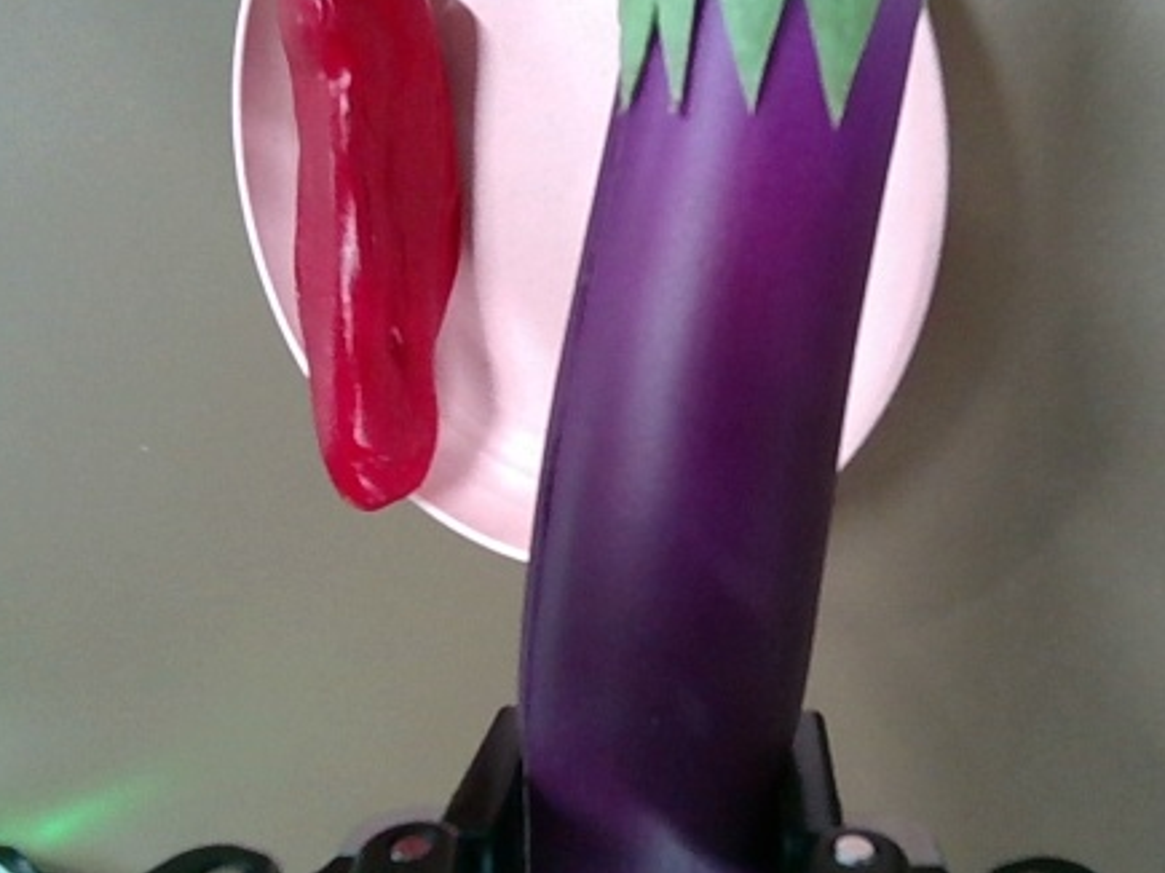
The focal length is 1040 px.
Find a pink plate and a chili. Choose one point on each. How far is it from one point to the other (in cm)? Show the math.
Pink plate: at (499, 4), depth ≈ 25.9 cm
Chili: at (373, 218), depth ≈ 24.9 cm
Offset across the image ≈ 6.2 cm
Depth offset = 25.9 - 24.9 = 1.0 cm
Distance = √(offset across the image² + depth offset²) = √(6.2² + 1.0²) = 6.3 cm
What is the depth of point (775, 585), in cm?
12.5
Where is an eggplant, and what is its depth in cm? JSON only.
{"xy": [689, 566], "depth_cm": 12.1}
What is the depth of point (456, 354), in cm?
28.4
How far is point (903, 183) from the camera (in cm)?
21.4
